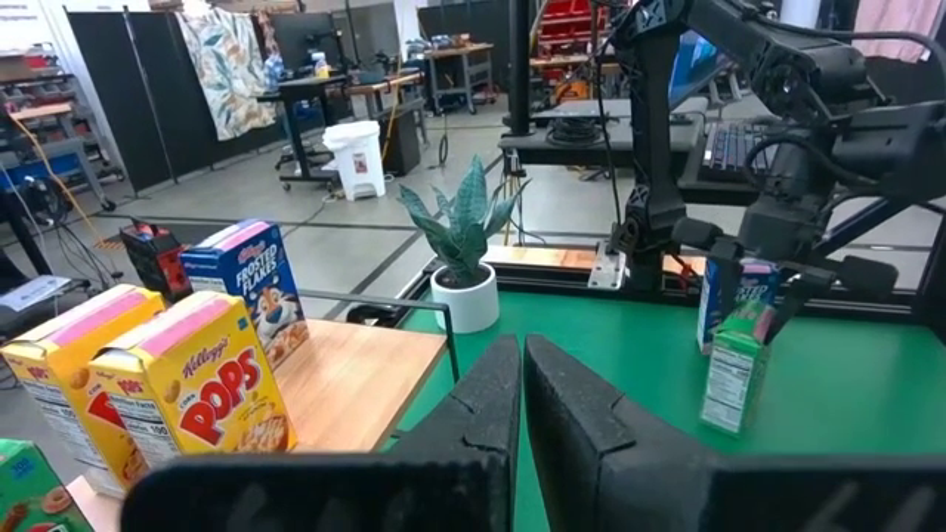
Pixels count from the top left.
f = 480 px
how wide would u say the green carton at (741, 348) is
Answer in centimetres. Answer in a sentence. A grasp on the green carton at (741, 348) requires a jaw opening of about 5.8 cm.
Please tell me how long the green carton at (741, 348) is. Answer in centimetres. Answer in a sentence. The object referred to as the green carton at (741, 348) is roughly 13.8 cm long.
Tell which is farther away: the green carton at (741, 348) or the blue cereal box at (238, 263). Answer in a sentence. When the green carton at (741, 348) and the blue cereal box at (238, 263) are compared by camera distance, the farther is the green carton.
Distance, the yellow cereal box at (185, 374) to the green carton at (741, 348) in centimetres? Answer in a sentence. The yellow cereal box at (185, 374) and the green carton at (741, 348) are 44.8 cm apart.
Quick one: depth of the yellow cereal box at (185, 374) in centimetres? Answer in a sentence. The z-distance from the camera to the yellow cereal box at (185, 374) is 26.2 cm.
